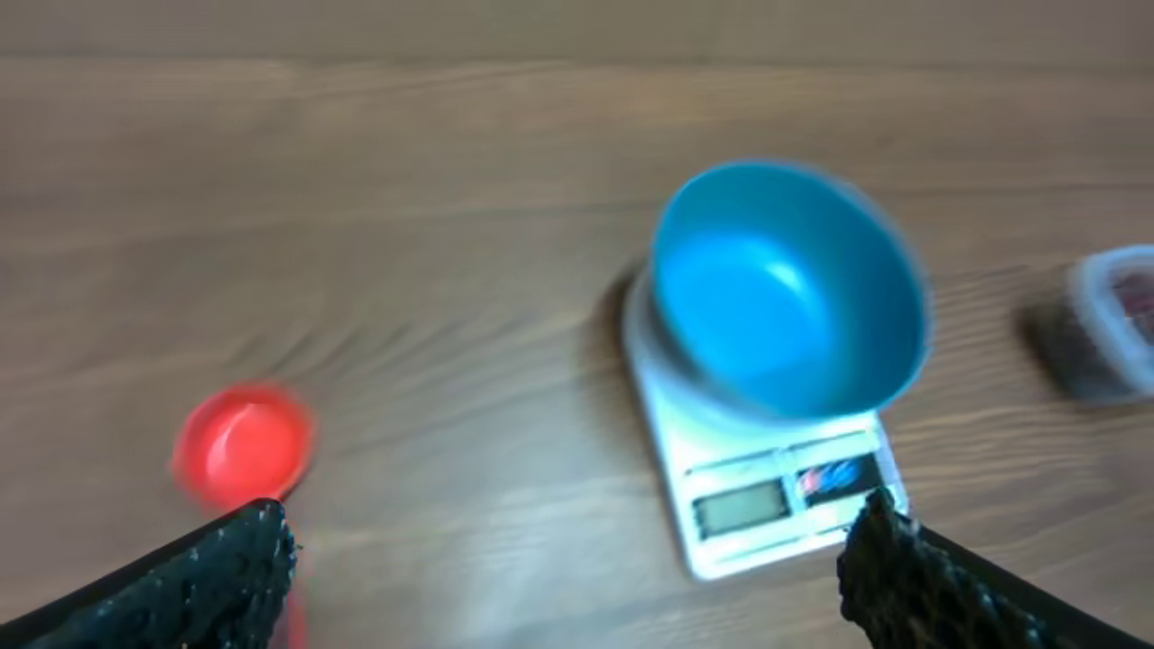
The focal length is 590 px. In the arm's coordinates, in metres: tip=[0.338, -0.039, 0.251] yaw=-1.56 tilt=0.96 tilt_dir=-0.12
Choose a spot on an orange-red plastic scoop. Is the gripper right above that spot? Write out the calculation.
Orange-red plastic scoop: at (238, 444)
Where the gripper would land: (490, 604)
Gap right in the image ≈ -0.144 m
Gap up in the image ≈ 0.076 m
Image right, in the arm's axes = (cos(yaw), sin(yaw)) = (cos(-1.56), sin(-1.56)) = (0.011, -1.000)
Image up, in the arm's axes = (-sin(yaw), cos(yaw)) = (1.000, 0.011)
Move = gap right × image right + gap up × image up = -0.144 × (0.011, -1.000) + 0.076 × (1.000, 0.011) = (0.074, 0.145) m
Target = tip + move = (0.338, -0.039) + (0.074, 0.145) = (0.412, 0.106) m
Length of the move = √(0.074² + 0.145²) = 0.163 m
Lined up (within 0.02 m)? 0.163 ≥ 0.02, so no
